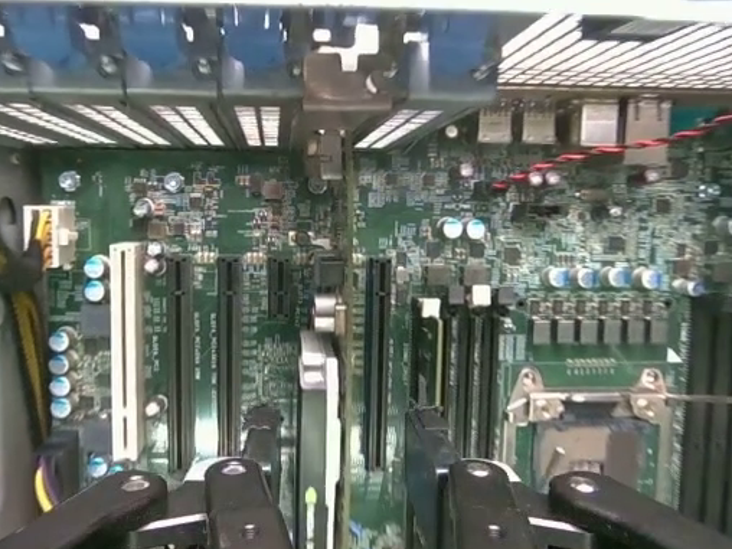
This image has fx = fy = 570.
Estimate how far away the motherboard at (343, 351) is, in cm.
24.4
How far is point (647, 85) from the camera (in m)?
0.199
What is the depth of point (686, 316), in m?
0.247
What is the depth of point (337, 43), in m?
0.123
